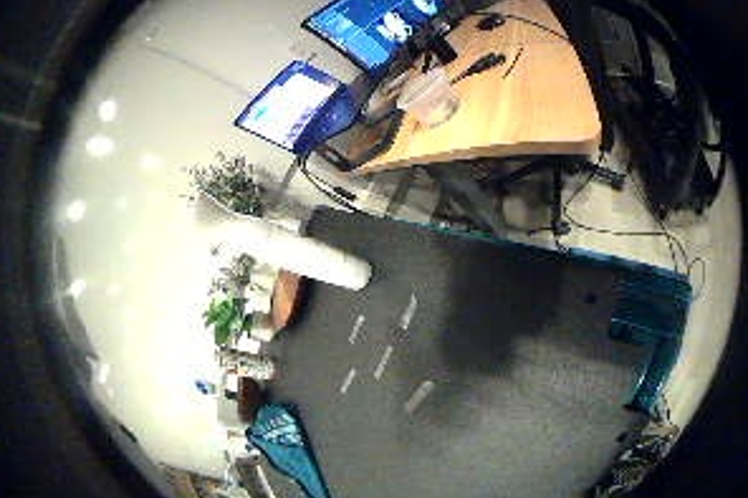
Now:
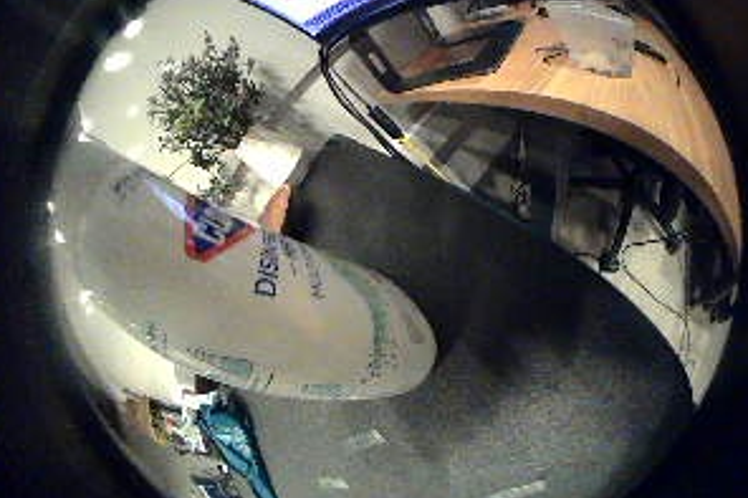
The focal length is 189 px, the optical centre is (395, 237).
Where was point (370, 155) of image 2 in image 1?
[342, 215]
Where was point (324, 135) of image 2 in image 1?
[311, 207]
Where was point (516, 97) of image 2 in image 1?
[404, 161]
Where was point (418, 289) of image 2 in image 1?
[364, 256]
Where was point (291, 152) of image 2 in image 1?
[292, 223]
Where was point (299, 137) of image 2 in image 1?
[295, 212]
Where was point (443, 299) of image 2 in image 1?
[371, 254]
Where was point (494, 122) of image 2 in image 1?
hidden
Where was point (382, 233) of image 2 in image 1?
[351, 245]
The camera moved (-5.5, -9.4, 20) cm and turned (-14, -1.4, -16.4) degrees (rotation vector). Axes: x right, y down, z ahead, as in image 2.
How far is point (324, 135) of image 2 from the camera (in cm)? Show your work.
Match in image 1: (311, 207)
Lens distortion: too large to triangulate
Depth by eye: about 47.2 cm
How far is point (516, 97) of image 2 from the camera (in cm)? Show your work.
Match in image 1: (404, 161)
Lens distortion: too large to triangulate
Depth by eye: about 15.3 cm
